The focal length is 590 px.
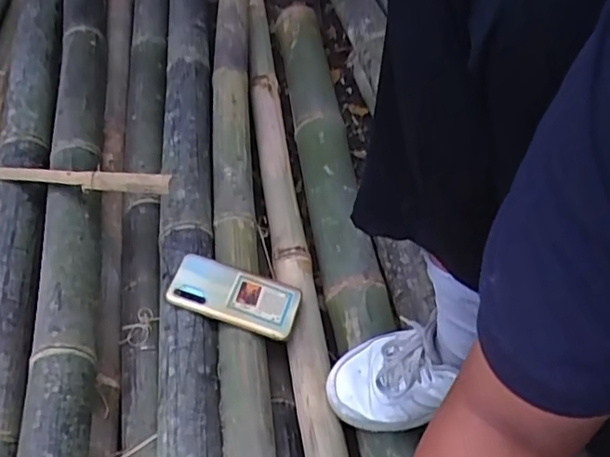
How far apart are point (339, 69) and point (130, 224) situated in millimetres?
538

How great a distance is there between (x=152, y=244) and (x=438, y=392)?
48.4 centimetres

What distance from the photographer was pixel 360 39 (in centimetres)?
103.4

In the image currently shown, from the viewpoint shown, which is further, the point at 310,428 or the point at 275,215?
the point at 275,215

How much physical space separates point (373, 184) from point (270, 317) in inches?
11.60

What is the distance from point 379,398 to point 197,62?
2.335 ft

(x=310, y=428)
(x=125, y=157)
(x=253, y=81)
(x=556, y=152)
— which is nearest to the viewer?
(x=556, y=152)

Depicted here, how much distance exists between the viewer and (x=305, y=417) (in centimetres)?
69.4

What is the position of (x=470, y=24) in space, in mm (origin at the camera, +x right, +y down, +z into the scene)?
(95, -116, 338)

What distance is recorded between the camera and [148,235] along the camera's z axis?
0.881 metres

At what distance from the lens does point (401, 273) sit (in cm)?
80.4

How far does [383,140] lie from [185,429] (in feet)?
1.257

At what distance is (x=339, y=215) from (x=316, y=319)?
0.566ft

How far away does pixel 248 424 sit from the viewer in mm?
657

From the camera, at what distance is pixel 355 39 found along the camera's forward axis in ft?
3.476

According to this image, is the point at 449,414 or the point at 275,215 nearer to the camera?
the point at 449,414

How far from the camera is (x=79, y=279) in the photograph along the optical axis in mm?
754

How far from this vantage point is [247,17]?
1.169m

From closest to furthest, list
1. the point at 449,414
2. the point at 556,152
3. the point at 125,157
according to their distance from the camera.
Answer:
the point at 556,152
the point at 449,414
the point at 125,157

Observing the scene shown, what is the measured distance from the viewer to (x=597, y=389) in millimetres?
301

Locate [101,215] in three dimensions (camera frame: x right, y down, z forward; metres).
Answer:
(-0.300, -0.020, 0.878)

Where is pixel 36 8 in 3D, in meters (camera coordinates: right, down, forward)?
(-0.510, -0.418, 1.130)

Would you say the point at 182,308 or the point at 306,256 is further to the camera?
the point at 306,256
